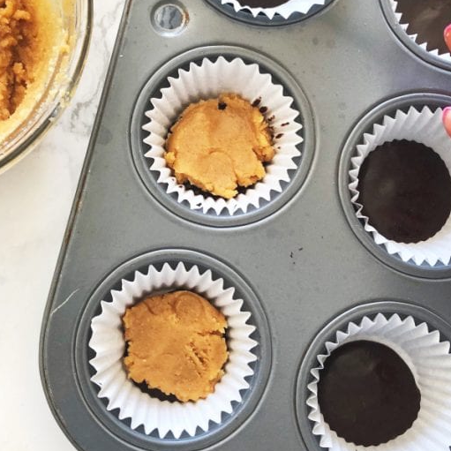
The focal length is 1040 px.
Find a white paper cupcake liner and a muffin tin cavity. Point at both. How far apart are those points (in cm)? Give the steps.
White paper cupcake liner: pixel (116, 350), depth: about 39.1 cm
Muffin tin cavity: pixel (388, 401), depth: about 40.4 cm
Difference in the image plane: about 10.7 cm
Depth difference = 40.4 - 39.1 = 1.3 cm
Distance = sqrt(difference in the image plane^2 + depth difference^2) = sqrt(10.7^2 + 1.3^2) = 10.8 cm
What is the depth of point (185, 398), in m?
0.390
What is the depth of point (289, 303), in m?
0.385
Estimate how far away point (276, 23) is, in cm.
39.3
